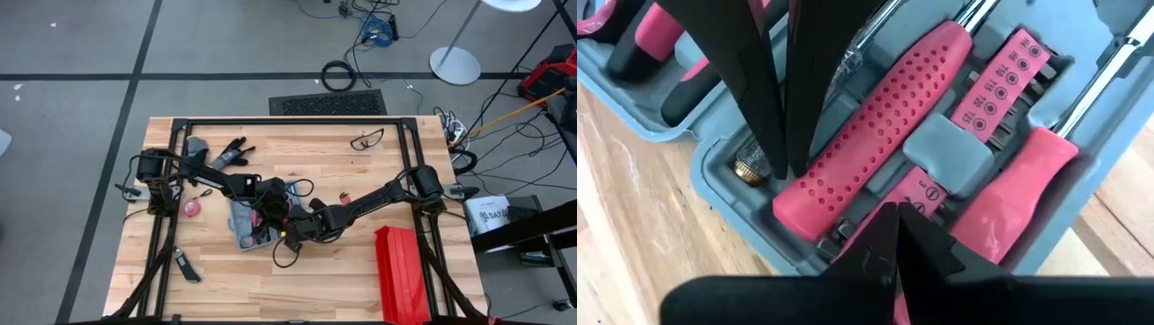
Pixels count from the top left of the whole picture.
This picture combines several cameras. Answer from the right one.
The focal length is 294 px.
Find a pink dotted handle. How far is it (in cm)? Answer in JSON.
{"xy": [874, 126], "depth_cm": 10.7}
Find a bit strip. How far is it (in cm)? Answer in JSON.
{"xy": [936, 188], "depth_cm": 10.5}
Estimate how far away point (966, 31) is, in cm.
11.3
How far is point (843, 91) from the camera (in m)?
0.12
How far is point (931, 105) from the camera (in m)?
0.11
